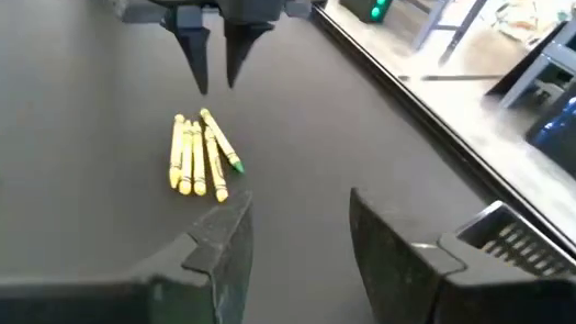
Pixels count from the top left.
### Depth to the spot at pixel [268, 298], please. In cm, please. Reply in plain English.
The estimated depth of the spot at pixel [268, 298] from the camera is 25.5 cm.

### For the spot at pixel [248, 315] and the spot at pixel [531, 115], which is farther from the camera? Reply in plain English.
Comparing the spot at pixel [248, 315] with the spot at pixel [531, 115], the object at greater depth is the spot at pixel [531, 115].

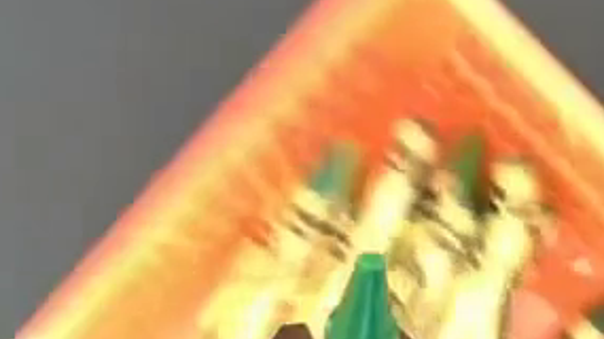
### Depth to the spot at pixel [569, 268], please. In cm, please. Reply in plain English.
The estimated depth of the spot at pixel [569, 268] from the camera is 16.8 cm.

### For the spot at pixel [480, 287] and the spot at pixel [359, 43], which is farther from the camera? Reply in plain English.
Comparing the spot at pixel [480, 287] with the spot at pixel [359, 43], the object at greater depth is the spot at pixel [480, 287].

